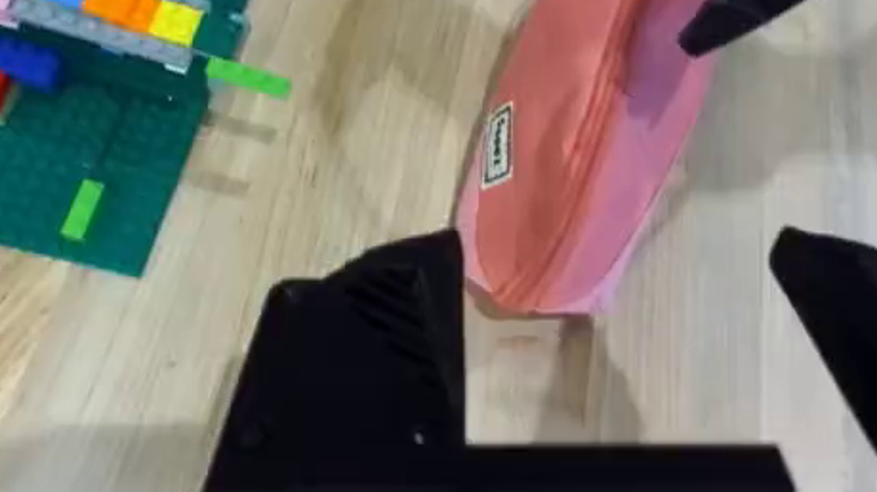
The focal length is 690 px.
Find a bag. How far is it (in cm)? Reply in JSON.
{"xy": [595, 103], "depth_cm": 27.1}
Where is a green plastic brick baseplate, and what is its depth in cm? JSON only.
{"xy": [105, 132], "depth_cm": 29.9}
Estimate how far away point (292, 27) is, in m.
0.348
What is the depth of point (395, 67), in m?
0.354
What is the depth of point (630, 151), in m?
0.279
